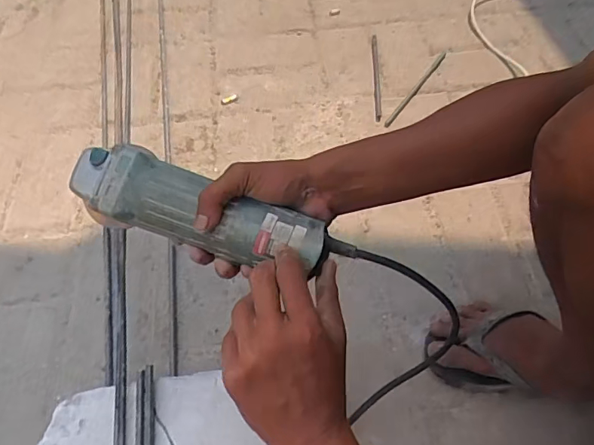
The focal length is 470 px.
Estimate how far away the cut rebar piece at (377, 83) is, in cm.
89.2
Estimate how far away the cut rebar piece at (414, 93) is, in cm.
88.0
